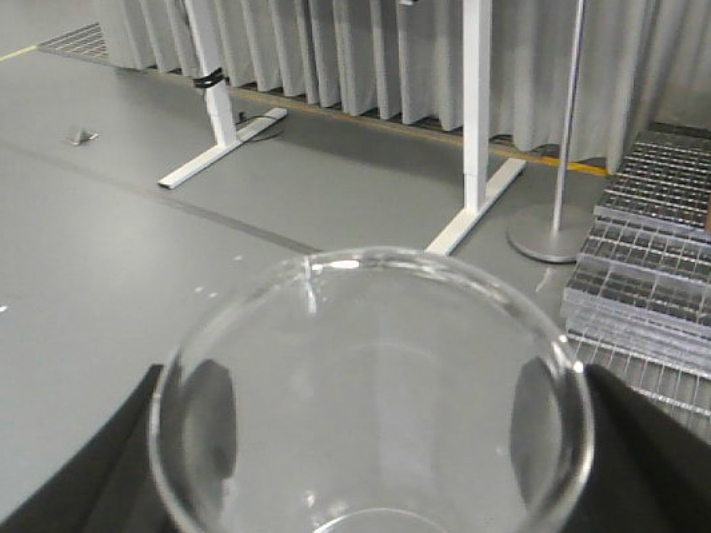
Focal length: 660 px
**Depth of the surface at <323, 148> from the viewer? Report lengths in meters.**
roughly 2.472 meters

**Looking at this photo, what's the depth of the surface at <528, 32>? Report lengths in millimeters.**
roughly 2042 millimeters

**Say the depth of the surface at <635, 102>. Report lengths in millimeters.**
roughly 2005 millimeters

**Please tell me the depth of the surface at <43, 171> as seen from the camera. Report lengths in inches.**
roughly 99.2 inches

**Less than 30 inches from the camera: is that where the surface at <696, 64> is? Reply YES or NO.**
NO

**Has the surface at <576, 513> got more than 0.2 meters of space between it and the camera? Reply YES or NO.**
NO

